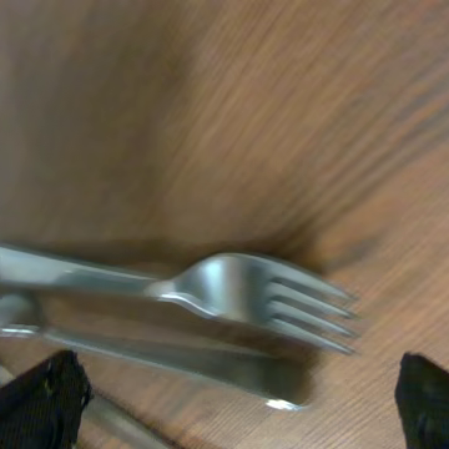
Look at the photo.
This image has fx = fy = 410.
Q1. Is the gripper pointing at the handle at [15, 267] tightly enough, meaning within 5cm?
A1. no

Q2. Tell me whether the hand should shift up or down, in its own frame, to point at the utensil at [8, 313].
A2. The gripper should go down.

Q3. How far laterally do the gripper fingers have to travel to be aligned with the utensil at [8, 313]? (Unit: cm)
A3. That's 10.6cm to the left.

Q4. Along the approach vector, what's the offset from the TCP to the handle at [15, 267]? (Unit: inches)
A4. 3.7in from the fingertips.

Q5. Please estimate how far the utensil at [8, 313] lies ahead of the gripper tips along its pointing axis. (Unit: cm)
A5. Roughly 7.7cm.

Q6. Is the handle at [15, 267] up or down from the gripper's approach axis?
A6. Go down.

